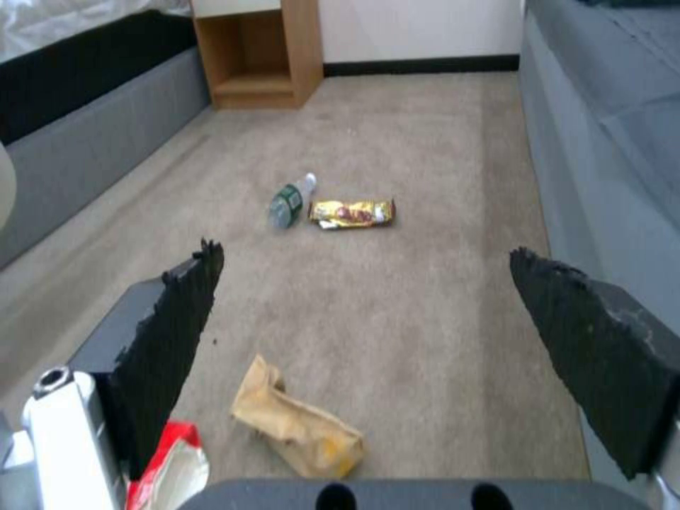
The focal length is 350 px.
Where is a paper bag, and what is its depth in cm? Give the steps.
Pixel: (298, 426)
Edge pixels: (240, 384), (351, 470)
Apparent size = √((351 - 240)² + (470 - 384)²) = 140 px
True size ≈ 17.5 cm
Depth = focal length · true size / apparent size = 350 · 17.5 / 140 = 43.8 cm
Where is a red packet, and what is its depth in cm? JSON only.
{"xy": [171, 468], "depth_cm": 42.3}
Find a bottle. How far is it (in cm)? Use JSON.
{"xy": [290, 202], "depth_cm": 81.7}
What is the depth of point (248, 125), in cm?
131.7
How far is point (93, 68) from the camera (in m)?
1.063
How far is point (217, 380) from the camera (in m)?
0.576
